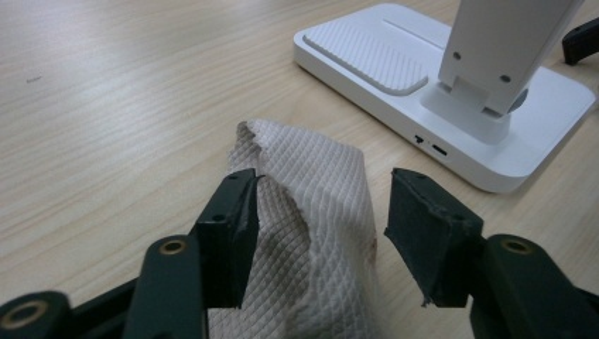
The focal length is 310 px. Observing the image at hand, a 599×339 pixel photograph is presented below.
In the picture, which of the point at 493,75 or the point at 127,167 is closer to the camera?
the point at 493,75

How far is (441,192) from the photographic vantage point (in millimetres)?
83

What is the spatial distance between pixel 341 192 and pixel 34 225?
0.466 feet

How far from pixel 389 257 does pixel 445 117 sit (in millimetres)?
81

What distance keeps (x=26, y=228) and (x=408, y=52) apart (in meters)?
0.237

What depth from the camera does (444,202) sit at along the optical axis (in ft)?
0.254

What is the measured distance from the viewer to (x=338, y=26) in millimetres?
219

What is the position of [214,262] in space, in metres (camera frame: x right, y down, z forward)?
(-0.020, 0.022, 0.072)

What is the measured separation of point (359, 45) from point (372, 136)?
0.066 meters

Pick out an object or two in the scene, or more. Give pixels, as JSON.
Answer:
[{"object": "towel", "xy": [304, 157]}]

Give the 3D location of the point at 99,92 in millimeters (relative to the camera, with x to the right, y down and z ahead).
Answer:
(-131, -51, 201)

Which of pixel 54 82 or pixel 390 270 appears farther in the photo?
pixel 54 82

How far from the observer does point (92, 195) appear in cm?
15.1

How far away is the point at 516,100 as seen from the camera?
137mm

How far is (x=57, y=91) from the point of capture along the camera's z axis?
20.1 centimetres

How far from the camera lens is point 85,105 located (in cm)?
19.3

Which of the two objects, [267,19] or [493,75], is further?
[267,19]

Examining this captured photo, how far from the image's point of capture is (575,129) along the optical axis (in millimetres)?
185
